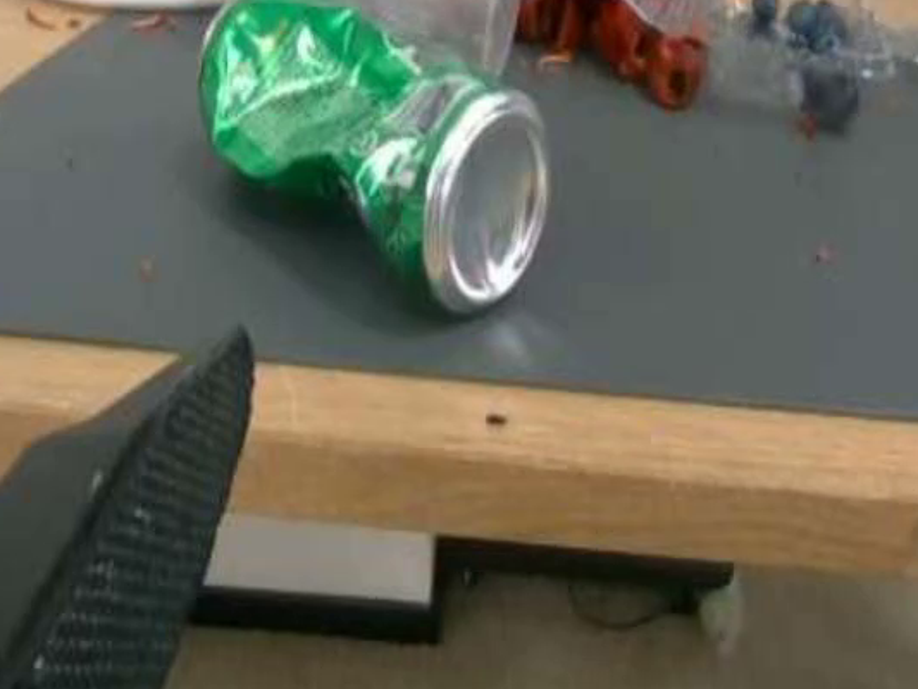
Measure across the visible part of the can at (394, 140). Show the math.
Physical size ~ 14.0 cm
Edge pixels: (214, 20), (539, 238)
Size in pixels = sqrt((539 - 214)**2 + (238 - 20)**2) = 391 px
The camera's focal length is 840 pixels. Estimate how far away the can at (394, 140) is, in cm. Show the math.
Depth = focal length * physical size / size in pixels = 840 * 14.0 / 391 = 30.1 cm
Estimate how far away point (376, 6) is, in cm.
40.8
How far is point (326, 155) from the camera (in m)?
0.27
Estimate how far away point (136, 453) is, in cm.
8.6
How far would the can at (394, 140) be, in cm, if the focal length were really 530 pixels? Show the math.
Depth = focal length * physical size / size in pixels = 530 * 14.0 / 391 = 19.0 cm
